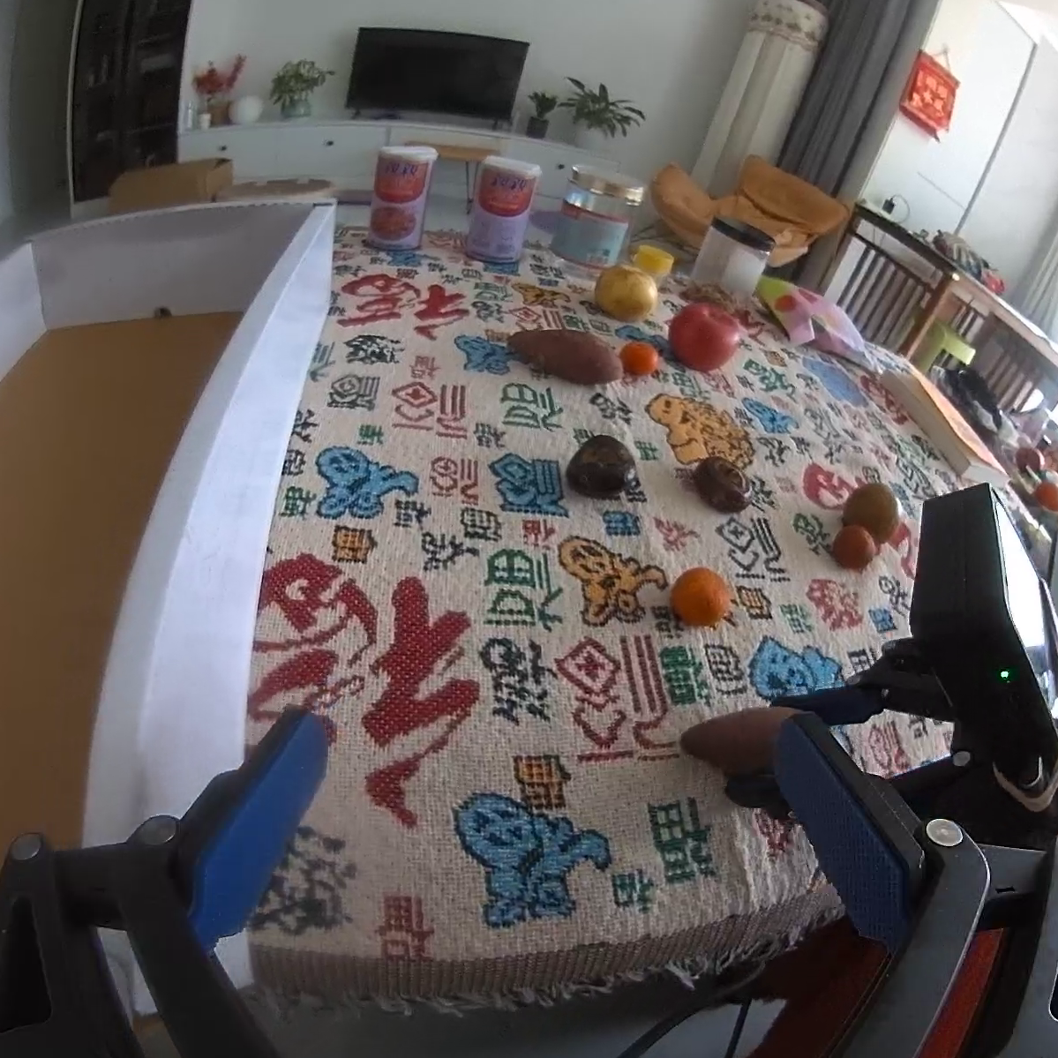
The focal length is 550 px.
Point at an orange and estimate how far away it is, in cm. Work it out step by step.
Pixel: (701, 595)
Edges: (702, 566), (702, 627)
Size in pixels = 627 - 566 = 61 px
Actual size ≈ 3.2 cm
Distance from the camera = focal length × actual size / size in pixels = 550 × 3.2 / 61 = 28.9 cm
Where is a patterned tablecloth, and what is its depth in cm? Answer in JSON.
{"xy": [465, 504], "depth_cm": 30.4}
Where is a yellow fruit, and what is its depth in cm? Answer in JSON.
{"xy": [626, 291], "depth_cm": 48.5}
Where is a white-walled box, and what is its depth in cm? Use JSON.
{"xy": [236, 468], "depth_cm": 19.0}
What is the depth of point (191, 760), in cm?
13.1
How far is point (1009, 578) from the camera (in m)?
0.119
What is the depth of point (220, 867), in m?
0.062
